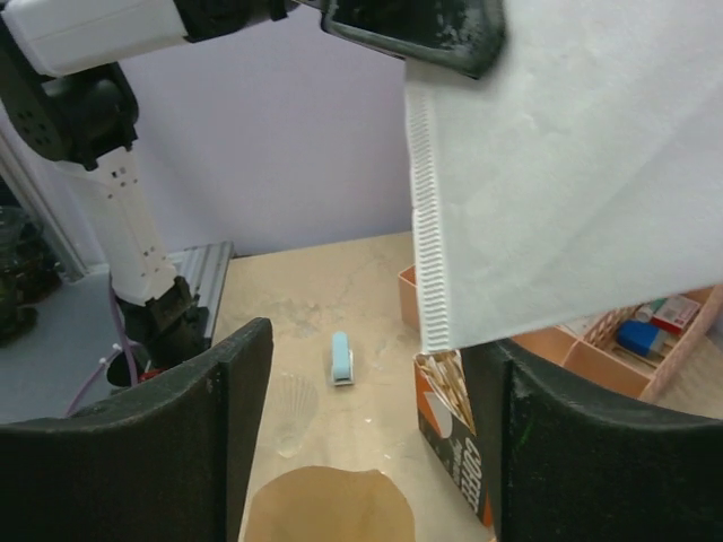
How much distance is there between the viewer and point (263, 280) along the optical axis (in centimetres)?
81.1

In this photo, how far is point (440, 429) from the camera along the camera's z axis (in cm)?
47.2

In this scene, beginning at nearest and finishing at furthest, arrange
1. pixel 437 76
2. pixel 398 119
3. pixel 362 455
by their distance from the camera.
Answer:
pixel 437 76 < pixel 362 455 < pixel 398 119

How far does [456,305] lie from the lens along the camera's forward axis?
113 millimetres

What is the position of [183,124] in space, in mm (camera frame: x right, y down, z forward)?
(-318, -261, 754)

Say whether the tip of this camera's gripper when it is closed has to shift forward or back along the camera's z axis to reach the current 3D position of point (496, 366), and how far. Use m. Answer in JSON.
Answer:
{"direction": "back", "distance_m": 0.048}

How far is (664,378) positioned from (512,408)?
1.818ft

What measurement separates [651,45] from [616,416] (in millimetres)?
68

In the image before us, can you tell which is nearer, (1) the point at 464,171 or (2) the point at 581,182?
(2) the point at 581,182

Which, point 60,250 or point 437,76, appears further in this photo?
point 60,250

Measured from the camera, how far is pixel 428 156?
131 mm

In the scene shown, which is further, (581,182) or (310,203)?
(310,203)

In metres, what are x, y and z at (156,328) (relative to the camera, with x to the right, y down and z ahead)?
(-0.277, 0.067, 0.575)

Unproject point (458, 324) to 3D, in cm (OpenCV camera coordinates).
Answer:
(2.3, 1.2, 11.4)

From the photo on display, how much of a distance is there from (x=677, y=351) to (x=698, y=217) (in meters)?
0.53

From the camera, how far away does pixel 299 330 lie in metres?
0.70

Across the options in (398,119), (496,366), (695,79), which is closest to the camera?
(695,79)

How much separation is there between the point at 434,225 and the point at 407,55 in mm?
59

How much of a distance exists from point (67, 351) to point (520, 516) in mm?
810

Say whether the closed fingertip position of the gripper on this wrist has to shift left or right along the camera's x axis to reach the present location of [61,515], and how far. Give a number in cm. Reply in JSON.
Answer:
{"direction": "left", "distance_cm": 3.4}

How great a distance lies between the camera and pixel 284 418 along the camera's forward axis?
574 mm

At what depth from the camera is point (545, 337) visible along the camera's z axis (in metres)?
0.55

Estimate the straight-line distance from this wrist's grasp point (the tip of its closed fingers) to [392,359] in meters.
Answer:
0.49

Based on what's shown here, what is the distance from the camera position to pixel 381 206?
878 mm

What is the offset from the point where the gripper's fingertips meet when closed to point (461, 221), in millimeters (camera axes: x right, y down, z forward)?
(25, -30, -35)

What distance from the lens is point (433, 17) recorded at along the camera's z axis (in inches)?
5.18

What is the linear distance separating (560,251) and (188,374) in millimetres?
83
